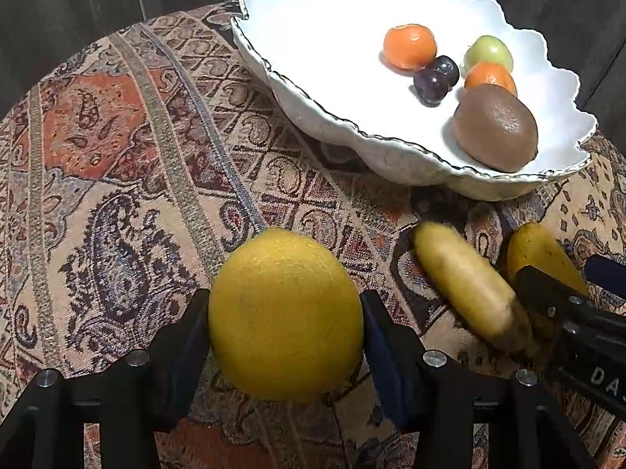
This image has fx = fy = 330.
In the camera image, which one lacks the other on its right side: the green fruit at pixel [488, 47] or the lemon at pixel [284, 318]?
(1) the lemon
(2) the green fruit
(2)
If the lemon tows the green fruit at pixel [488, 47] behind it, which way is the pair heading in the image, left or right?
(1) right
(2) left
(2)
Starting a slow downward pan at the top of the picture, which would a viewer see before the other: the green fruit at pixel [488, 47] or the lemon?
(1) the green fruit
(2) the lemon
(1)
